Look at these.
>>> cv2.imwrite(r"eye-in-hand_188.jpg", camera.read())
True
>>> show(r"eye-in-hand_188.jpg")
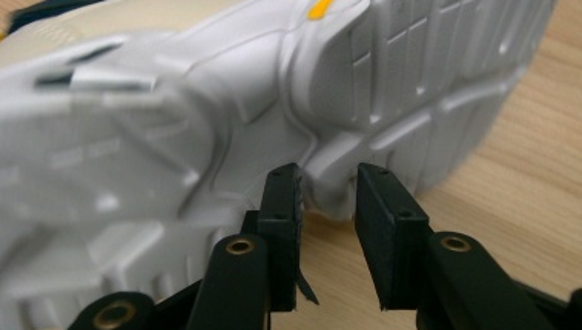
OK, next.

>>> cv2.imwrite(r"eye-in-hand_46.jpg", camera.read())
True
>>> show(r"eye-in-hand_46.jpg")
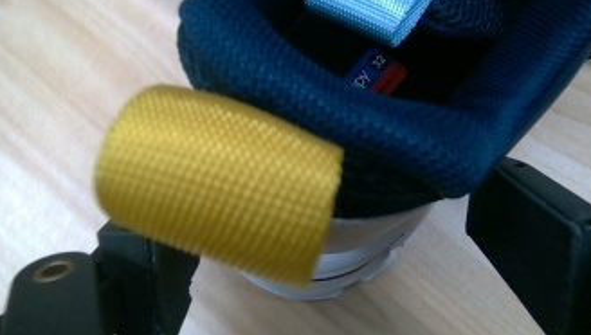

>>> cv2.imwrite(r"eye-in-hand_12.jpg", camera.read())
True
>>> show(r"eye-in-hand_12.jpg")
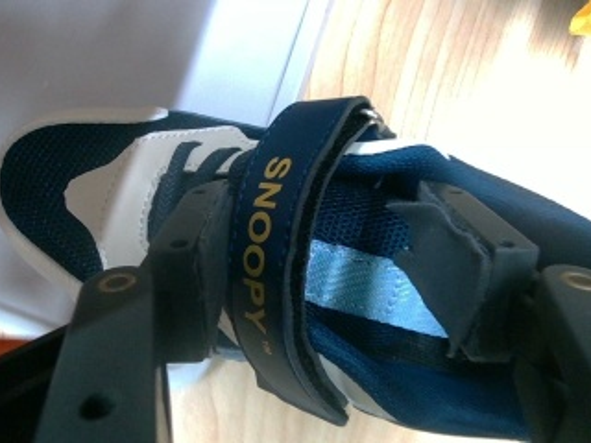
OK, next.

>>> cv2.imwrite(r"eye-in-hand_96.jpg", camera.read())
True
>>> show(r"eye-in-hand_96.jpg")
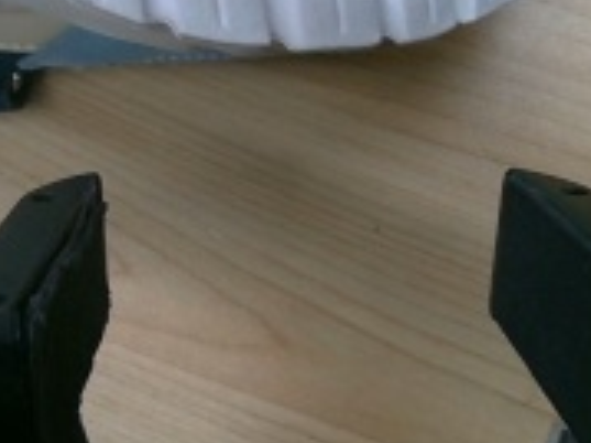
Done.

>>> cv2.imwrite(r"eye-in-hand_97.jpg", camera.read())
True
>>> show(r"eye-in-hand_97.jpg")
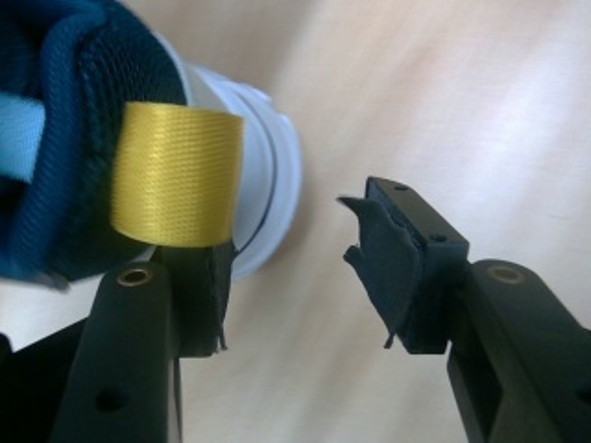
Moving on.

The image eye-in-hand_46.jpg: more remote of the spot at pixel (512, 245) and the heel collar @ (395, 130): The spot at pixel (512, 245).
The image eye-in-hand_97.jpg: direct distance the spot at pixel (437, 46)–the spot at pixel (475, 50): 1.5 cm.
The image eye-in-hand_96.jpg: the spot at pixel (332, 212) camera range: 16.3 cm.
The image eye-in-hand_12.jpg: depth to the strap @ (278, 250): 9.2 cm.
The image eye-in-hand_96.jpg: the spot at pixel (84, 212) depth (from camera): 9.1 cm.
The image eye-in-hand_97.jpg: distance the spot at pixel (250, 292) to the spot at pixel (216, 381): 4.0 cm.
